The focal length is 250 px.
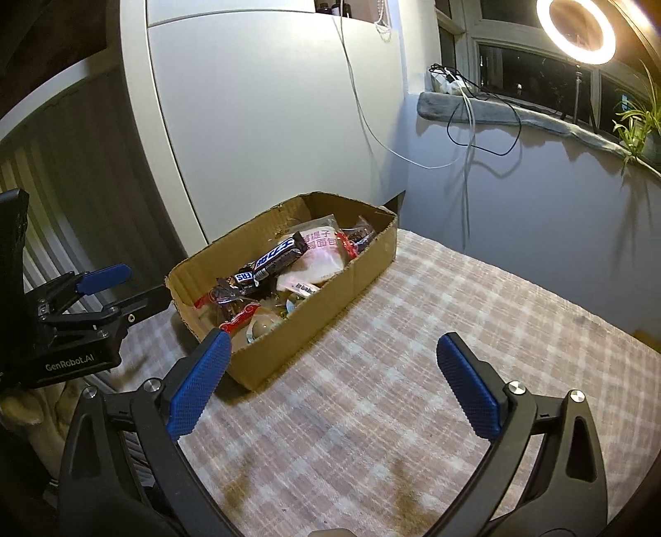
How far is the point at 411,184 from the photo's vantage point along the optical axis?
775mm

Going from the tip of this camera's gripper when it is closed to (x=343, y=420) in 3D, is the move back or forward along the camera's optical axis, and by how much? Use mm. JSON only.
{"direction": "forward", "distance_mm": 56}

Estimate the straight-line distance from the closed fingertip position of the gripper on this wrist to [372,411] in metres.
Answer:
0.116

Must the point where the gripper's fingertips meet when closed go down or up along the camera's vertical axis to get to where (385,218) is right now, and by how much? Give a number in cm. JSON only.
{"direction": "up", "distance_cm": 9.1}

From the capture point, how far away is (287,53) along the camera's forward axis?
33.0 cm

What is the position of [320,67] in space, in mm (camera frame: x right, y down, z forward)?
(-20, -372, 389)

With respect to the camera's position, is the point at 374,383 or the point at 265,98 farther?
the point at 265,98

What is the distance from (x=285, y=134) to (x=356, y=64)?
256mm

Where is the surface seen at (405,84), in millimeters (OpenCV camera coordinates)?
(211, -505, 582)

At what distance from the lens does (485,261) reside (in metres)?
0.701

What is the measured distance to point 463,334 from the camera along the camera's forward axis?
0.772 feet

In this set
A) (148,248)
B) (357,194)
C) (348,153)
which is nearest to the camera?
(148,248)

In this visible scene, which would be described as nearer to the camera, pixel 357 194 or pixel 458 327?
pixel 458 327

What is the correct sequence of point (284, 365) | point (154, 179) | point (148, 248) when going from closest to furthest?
point (284, 365), point (154, 179), point (148, 248)

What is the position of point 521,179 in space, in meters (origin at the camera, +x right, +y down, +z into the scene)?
(0.492, -0.210, 0.502)

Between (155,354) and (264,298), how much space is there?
163 millimetres

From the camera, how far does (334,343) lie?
0.823 feet

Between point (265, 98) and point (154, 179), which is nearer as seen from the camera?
point (154, 179)

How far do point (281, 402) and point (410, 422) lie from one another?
0.114 m

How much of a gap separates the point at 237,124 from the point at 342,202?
0.207m

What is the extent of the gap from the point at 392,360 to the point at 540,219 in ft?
1.994

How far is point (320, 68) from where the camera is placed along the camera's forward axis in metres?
0.390

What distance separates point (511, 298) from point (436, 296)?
0.334 ft

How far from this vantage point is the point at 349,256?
289 millimetres

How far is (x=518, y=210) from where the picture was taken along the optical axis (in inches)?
21.59

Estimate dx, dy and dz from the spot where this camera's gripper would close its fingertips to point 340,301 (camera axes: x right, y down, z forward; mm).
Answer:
(8, 5, 135)

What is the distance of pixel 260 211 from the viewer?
43.8cm
